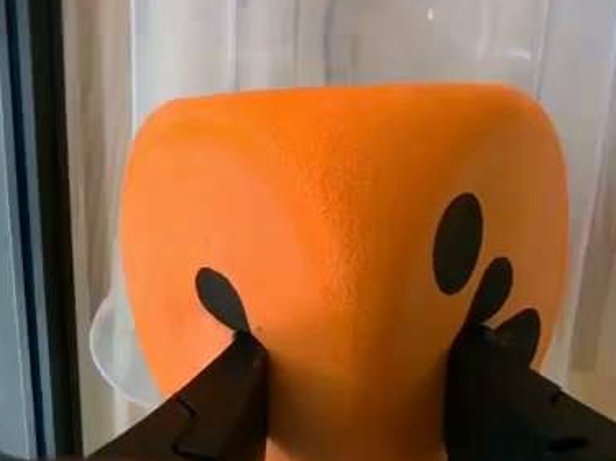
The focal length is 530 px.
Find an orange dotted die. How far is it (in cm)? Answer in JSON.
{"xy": [330, 204], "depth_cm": 8.0}
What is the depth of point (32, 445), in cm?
28.8
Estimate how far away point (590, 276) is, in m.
0.192
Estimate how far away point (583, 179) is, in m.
0.187
